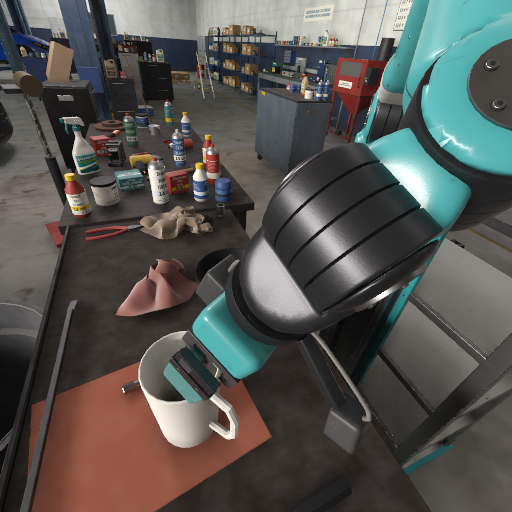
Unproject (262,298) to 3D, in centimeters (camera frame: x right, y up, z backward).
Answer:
(0.4, -2.6, -16.8)

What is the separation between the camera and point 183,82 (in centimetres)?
1263.5

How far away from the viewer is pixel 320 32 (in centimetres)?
666.0

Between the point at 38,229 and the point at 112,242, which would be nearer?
the point at 112,242

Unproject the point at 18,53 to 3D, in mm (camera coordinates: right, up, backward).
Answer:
(-7234, 6168, -8391)

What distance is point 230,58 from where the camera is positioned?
12408mm

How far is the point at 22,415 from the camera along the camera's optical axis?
1.488 ft

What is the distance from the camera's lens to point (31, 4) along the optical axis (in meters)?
13.724

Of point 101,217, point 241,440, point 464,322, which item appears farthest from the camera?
point 101,217

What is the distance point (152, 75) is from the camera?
288.93 inches

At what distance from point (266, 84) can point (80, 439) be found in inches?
441.48

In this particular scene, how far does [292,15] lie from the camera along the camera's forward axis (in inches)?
298.18

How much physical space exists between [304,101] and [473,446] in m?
3.250

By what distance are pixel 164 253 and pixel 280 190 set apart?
772mm

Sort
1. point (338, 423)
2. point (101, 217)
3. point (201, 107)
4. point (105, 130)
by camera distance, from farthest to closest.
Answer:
point (201, 107) > point (105, 130) > point (101, 217) > point (338, 423)

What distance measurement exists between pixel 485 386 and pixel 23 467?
894 millimetres

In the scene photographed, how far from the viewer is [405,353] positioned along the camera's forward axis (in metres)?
0.921

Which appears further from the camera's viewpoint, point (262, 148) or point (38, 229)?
point (262, 148)

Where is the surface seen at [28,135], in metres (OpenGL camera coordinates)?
(-3.950, 2.092, -4.783)

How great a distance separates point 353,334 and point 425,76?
1037 mm

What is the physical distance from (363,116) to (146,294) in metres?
6.577

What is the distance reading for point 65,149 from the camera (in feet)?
10.725

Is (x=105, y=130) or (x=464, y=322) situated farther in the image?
(x=105, y=130)
